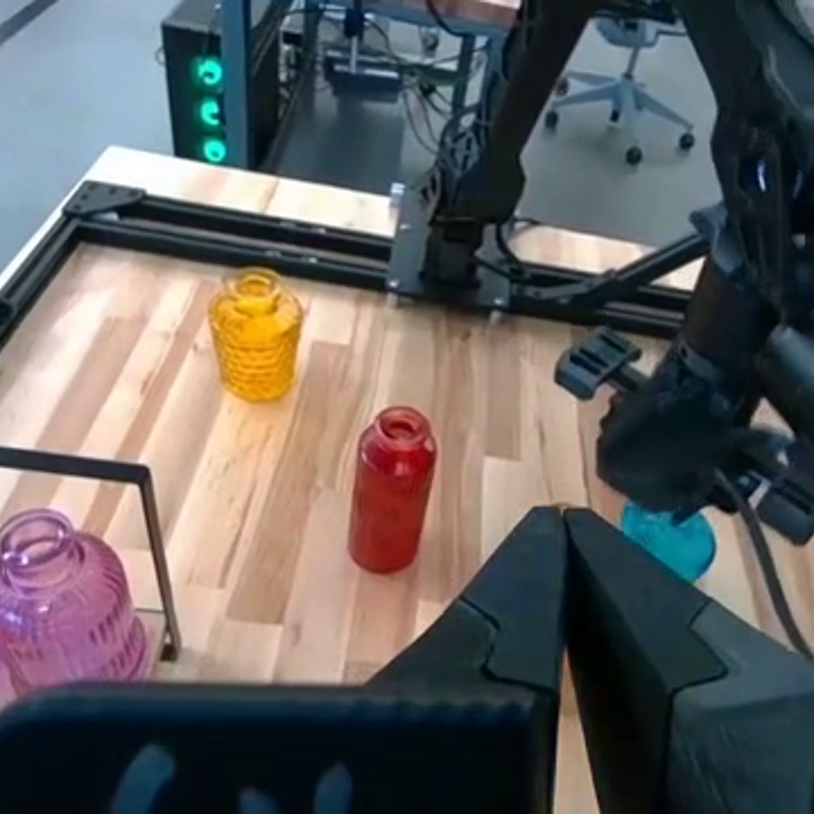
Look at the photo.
How wide do my fingers need to spread to hold the red vase seen at [394, 444]? Give it in millimeters.
47 mm.
